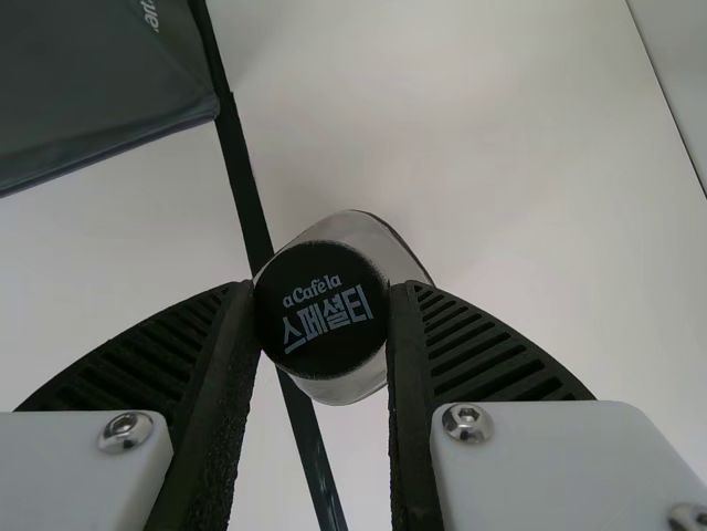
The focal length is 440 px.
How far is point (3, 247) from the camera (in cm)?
33.8
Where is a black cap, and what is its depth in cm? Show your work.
Pixel: (320, 292)
Edges: (321, 241), (321, 378)
Size in pixels = 378 - 241 = 137 px
Actual size ≈ 3.6 cm
Distance from the camera = focal length · actual size / size in pixels = 440 · 3.6 / 137 = 11.6 cm
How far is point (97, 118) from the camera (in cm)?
29.4
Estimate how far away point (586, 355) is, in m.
0.29
